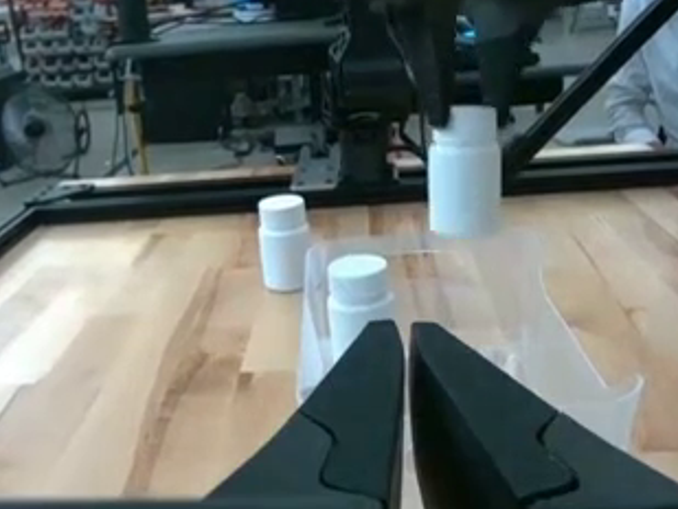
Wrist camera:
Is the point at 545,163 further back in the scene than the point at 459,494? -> Yes
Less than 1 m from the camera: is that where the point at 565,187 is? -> Yes
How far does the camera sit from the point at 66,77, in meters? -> 3.714
